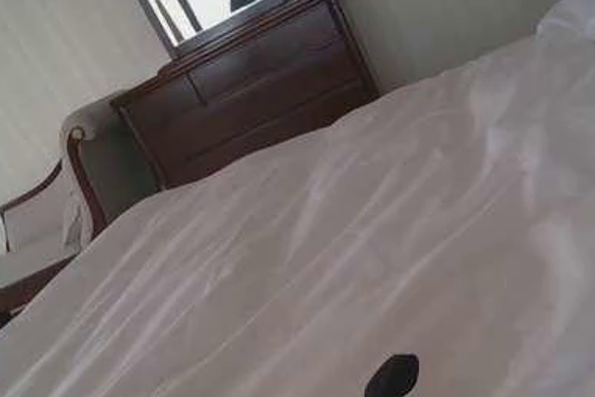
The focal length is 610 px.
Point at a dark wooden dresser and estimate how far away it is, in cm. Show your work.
Position in the image: (285, 73)
Edges: (142, 150), (352, 39)
Size in pixels = √((352 − 142)² + (150 − 39)²) = 238 px
Physical size ≈ 113.8 cm
Distance = focal length × physical size ÷ size in pixels = 610 × 113.8 ÷ 238 = 291.7 cm
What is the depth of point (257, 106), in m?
2.831
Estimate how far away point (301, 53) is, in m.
2.718
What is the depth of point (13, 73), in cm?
328.1
